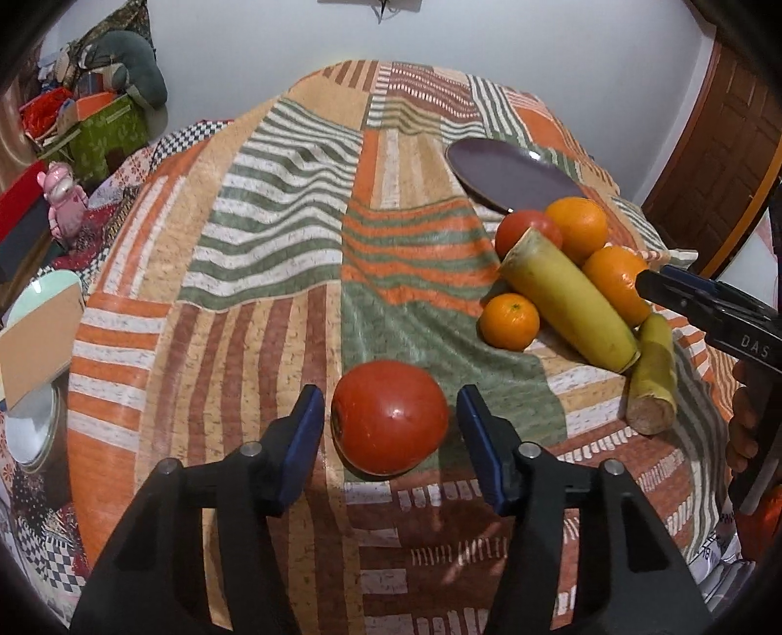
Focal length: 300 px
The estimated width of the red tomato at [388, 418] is 44 mm.
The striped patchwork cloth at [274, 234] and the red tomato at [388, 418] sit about 155 mm from each other.
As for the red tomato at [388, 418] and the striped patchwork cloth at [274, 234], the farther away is the striped patchwork cloth.
